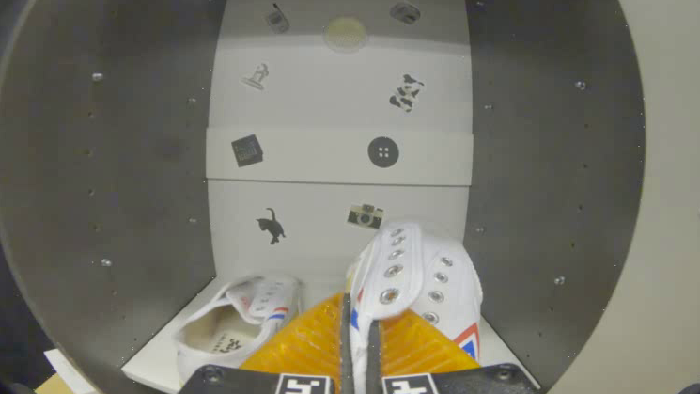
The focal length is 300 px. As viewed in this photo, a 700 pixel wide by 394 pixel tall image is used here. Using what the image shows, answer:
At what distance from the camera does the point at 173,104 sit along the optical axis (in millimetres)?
275

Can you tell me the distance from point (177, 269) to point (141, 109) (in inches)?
7.96

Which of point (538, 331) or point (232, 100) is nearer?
point (538, 331)

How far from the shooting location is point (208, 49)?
32.2cm

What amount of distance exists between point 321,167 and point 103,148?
0.825 feet

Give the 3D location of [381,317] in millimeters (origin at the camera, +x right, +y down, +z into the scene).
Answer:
(13, 60, 120)

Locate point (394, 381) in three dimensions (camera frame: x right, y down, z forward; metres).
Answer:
(0.012, 0.061, 0.070)

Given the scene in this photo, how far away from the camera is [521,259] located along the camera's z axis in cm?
24.7

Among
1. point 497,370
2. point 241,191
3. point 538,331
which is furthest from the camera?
point 241,191

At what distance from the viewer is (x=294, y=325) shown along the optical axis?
0.375ft

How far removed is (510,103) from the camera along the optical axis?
26.2 cm

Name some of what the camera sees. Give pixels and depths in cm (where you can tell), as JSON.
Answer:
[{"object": "white sneaker", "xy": [414, 282]}, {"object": "open shoe cabinet", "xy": [117, 140], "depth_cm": 19.8}]

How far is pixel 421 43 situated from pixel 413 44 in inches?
0.43

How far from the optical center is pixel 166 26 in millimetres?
222

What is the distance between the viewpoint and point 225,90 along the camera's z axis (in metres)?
0.35

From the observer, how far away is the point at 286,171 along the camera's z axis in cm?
37.1

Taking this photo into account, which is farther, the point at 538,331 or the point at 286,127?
the point at 286,127

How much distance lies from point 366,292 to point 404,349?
4.3cm
